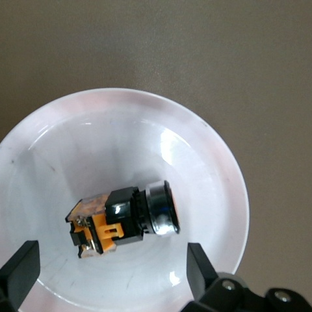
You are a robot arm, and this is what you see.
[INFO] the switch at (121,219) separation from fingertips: 1in
